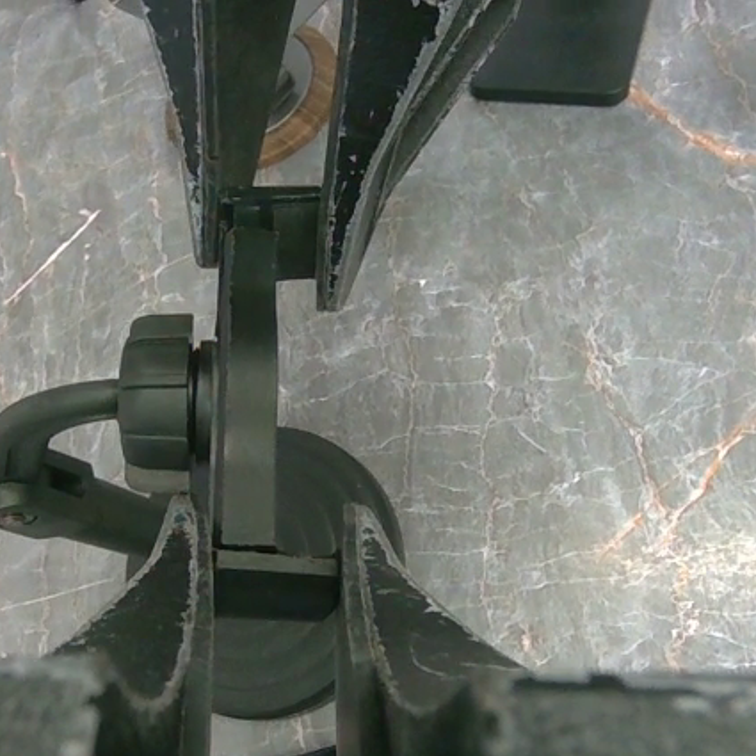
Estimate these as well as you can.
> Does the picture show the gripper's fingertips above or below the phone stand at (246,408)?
below
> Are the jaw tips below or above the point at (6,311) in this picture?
below
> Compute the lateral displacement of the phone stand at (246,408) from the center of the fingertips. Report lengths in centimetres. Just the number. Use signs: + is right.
-0.8
